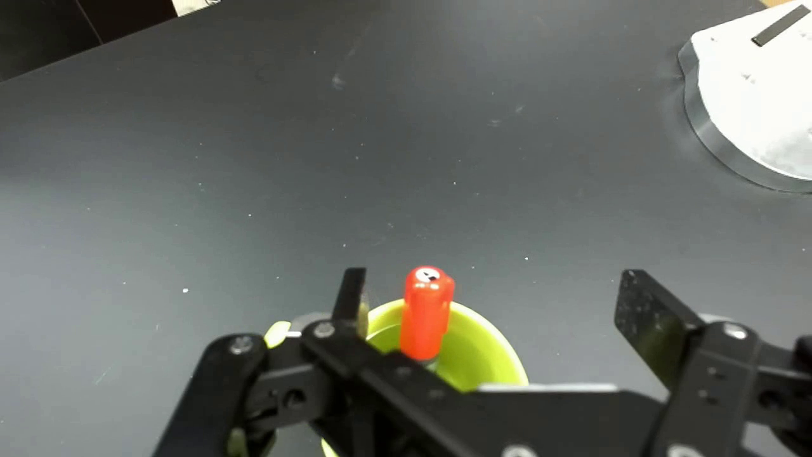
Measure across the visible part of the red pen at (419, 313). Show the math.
Actual size ≈ 1.9 cm
Opposite edges: (402, 311), (449, 317)
Apparent size = √((449 - 402)² + (317 - 311)²) = 47 px
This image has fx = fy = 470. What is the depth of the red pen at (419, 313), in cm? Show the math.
Distance = focal length · actual size / apparent size = 470 · 1.9 / 47 = 19.0 cm
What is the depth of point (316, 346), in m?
0.11
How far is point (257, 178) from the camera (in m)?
0.32
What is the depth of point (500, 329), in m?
0.30
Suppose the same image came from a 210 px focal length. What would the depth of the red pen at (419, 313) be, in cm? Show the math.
Distance = focal length · actual size / apparent size = 210 · 1.9 / 47 = 8.5 cm
